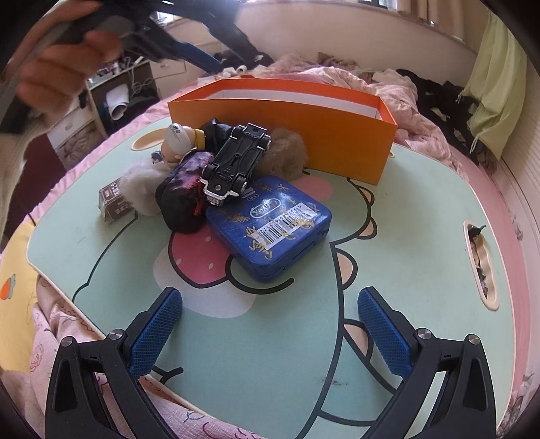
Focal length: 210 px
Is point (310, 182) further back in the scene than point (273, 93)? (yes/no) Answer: no
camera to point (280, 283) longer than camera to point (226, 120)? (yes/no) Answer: no
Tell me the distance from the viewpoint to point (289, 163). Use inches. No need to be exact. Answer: approximately 7 inches
